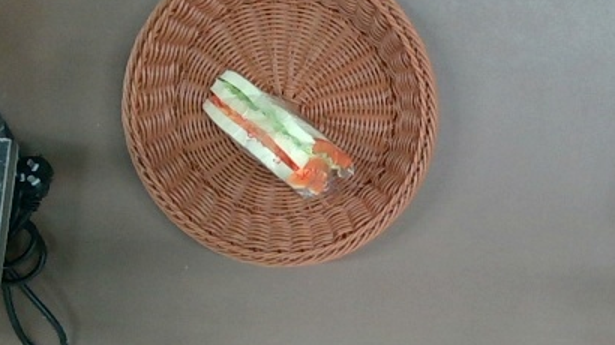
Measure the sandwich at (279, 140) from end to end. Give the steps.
True size ~ 14.6 cm
Edge pixels: (211, 86), (331, 181)
Apparent size = sqrt((331 - 211)**2 + (181 - 86)**2) = 153 px
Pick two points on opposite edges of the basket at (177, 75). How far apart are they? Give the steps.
True size ~ 29.8 cm
Edge pixels: (122, 108), (437, 108)
Apparent size = 437 - 122 = 315 px
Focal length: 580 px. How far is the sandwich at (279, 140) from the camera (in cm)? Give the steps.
Distance = focal length * true size / apparent size = 580 * 14.6 / 153 = 55.3 cm
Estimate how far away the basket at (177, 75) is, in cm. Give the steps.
Distance = focal length * true size / apparent size = 580 * 29.8 / 315 = 54.9 cm
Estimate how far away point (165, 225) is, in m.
0.616
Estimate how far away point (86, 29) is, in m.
0.578
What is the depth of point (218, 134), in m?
0.588
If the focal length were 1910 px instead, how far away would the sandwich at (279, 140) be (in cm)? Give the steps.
Distance = focal length * true size / apparent size = 1910 * 14.6 / 153 = 182.3 cm
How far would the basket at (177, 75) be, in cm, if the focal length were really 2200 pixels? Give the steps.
Distance = focal length * true size / apparent size = 2200 * 29.8 / 315 = 208.1 cm
